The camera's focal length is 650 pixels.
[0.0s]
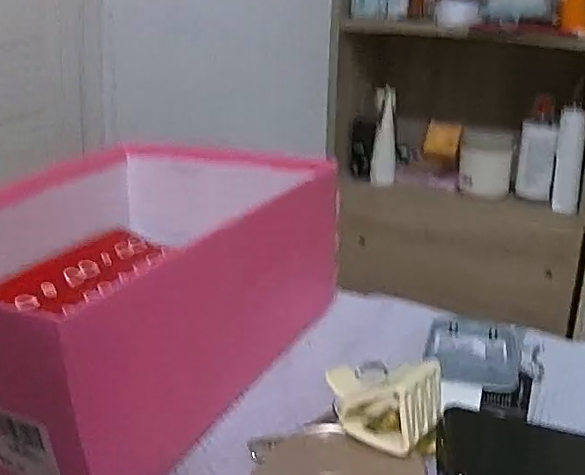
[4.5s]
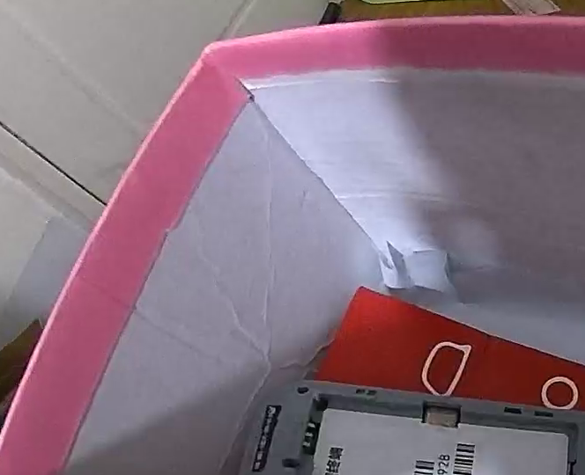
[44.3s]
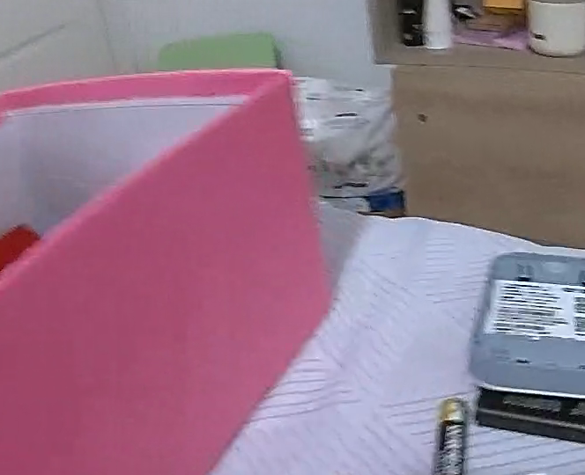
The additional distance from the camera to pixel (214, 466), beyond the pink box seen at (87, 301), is 0.06 m.
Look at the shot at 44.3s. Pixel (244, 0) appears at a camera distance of 1.57 m.
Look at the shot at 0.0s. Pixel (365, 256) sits 1.30 m from the camera.
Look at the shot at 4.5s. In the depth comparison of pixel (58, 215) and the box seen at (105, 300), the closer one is the box seen at (105, 300).
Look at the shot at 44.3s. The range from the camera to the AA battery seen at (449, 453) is 0.21 m.
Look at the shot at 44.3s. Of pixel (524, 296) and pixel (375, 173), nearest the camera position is pixel (524, 296).
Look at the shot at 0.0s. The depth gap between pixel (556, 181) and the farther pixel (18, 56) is 0.46 m.
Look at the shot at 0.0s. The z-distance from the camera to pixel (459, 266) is 1.21 m.
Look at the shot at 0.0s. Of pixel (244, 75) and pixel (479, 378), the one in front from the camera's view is pixel (479, 378).
